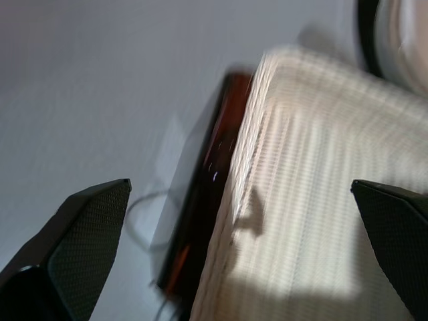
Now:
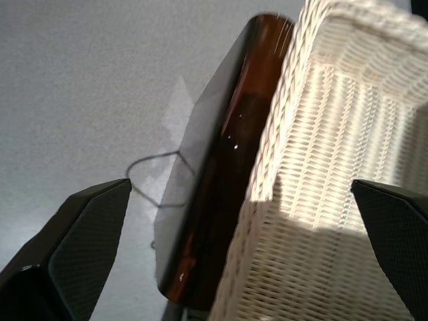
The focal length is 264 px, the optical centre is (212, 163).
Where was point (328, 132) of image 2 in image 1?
[289, 157]
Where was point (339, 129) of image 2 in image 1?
[298, 154]
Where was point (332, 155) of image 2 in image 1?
[293, 176]
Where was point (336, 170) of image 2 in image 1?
[297, 188]
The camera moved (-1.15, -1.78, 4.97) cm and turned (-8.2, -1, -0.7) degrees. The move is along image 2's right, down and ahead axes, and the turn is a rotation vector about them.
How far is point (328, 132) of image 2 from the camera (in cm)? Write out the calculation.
In image 1: (289, 157)
Lens distortion: small
With the camera's turn undone = (289, 157) rotated by (8.2, 1, 0.7) degrees = (295, 120)
Shift in x = 295 - 328 = -33 px
Pixels from centre = 295 - 212 = 83 px
Depth = (focal length * move right - pixels from centre * move ahead) / shift = (264 * (-1.15) - 83 * 4.97) / (-33) = (-303.6 - 412.51) / (-33) = -716.11 / (-33) = 21.7 cm
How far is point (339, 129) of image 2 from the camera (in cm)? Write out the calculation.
In image 1: (298, 154)
Lens distortion: small
With the camera's turn undone = (298, 154) rotated by (8.2, 1, 0.7) degrees = (305, 117)
Shift in x = 305 - 339 = -34 px
Pixels from centre = 305 - 212 = 93 px
Depth = (focal length * move right - pixels from centre * move ahead) / shift = (264 * (-1.15) - 93 * 4.97) / (-34) = (-303.6 - 462.21) / (-34) = -765.81 / (-34) = 22.5 cm
